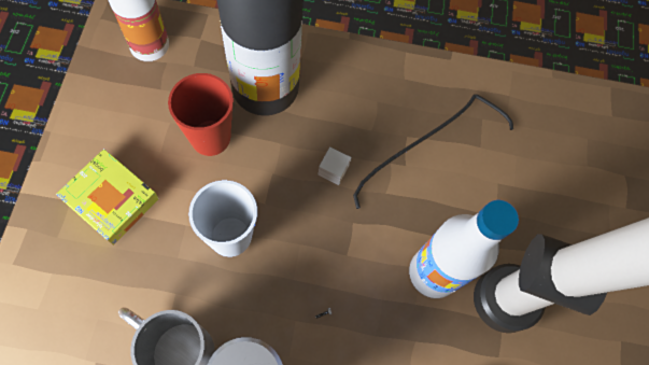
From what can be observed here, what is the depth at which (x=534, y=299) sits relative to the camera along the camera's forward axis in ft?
1.935

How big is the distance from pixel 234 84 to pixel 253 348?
0.320 m

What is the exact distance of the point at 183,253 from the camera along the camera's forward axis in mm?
701

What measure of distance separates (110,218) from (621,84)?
683mm

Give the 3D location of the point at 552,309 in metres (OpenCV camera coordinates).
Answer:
(0.264, 0.147, 0.708)

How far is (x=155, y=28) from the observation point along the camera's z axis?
0.731m

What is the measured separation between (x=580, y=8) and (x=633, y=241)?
1.787 m

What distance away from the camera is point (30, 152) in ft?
5.474

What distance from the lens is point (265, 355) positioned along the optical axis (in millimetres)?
564

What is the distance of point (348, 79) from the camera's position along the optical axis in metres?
0.792

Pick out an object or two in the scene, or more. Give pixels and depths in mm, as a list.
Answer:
- bottle (136, 8): 677 mm
- cup (224, 216): 708 mm
- box (108, 196): 689 mm
- block (334, 166): 719 mm

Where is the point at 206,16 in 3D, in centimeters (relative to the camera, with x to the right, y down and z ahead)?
(-16.2, -22.7, 81.1)

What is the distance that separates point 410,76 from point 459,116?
0.274 feet

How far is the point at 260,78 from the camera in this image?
67.5cm

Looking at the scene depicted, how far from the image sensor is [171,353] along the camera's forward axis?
660 millimetres
